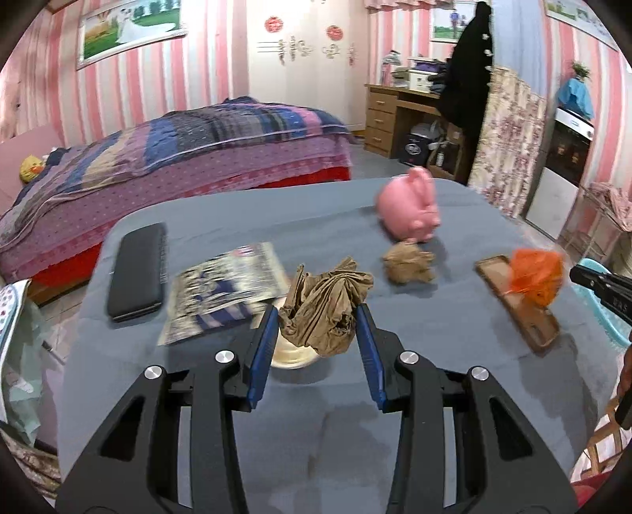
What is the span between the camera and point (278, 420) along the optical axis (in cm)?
14.7

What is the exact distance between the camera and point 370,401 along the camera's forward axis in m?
0.16

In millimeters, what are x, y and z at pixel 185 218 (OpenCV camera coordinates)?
(-200, -52, 336)

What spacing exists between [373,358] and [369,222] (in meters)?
0.28

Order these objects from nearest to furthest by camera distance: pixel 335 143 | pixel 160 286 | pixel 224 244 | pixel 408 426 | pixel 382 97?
pixel 408 426
pixel 160 286
pixel 224 244
pixel 335 143
pixel 382 97

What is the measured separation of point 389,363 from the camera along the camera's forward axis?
0.240 feet

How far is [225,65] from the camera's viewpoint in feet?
6.90

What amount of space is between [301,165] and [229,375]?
119.9 cm

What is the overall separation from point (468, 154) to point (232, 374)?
2109 millimetres

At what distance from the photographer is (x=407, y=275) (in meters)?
0.24

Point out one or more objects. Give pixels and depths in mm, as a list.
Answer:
- bed (178, 158): 828 mm
- crumpled brown paper wad (324, 305): 112 mm
- black case (138, 269): 237 mm
- grey table (348, 427): 143 mm
- printed snack wrapper (225, 285): 199 mm
- pink piggy bank (411, 210): 279 mm

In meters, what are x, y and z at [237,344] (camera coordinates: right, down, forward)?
(-0.029, 0.034, 0.083)

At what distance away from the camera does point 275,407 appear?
0.509 feet

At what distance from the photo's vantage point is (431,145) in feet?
6.21

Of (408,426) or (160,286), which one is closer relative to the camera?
(408,426)

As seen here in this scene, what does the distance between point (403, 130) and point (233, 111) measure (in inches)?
66.61

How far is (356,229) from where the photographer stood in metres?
0.33

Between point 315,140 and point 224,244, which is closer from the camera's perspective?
point 224,244
